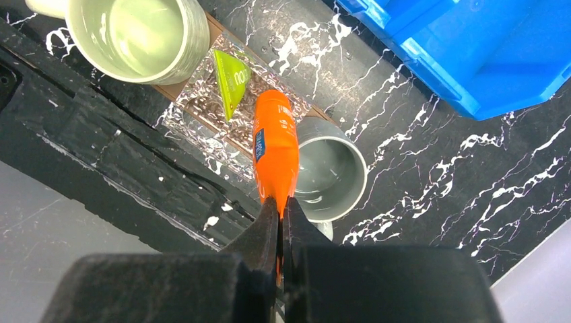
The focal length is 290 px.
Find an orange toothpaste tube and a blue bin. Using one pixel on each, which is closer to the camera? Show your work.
Orange toothpaste tube: at (276, 148), depth ≈ 16.4 cm
Blue bin: at (484, 48), depth ≈ 37.3 cm
Depths: 16.4 < 37.3
Closer to the camera: orange toothpaste tube
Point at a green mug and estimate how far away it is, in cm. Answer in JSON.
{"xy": [141, 38], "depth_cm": 29.7}
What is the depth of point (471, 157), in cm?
42.5
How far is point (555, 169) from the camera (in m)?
0.449
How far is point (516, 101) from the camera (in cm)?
30.2
